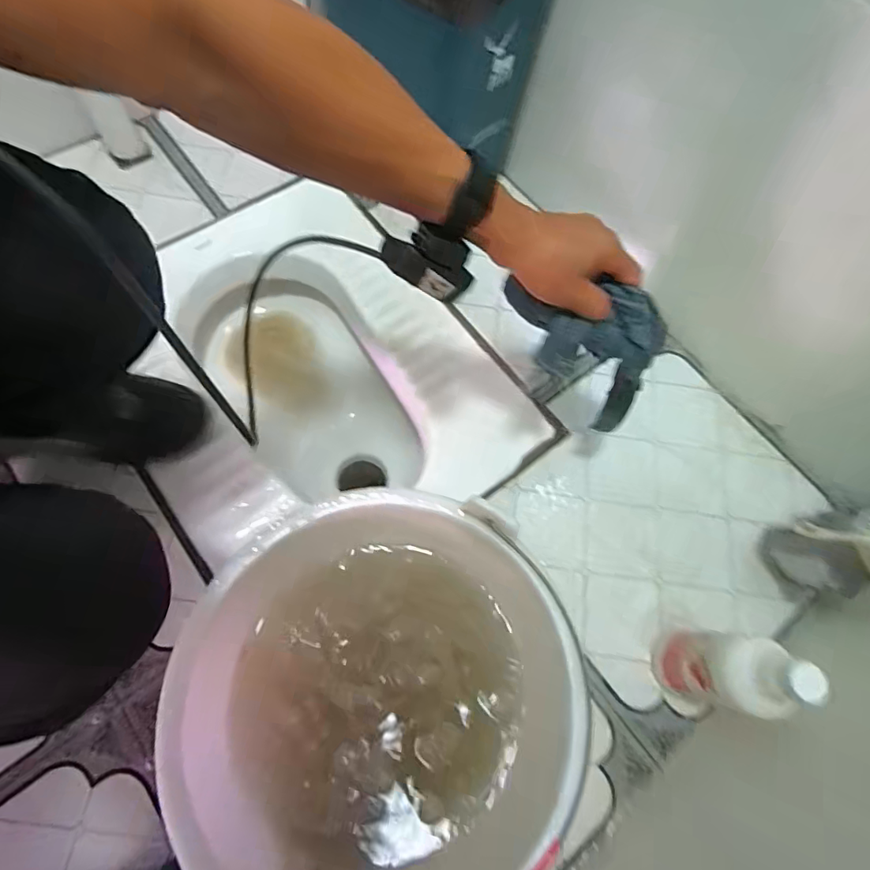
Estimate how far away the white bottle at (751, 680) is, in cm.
47.7
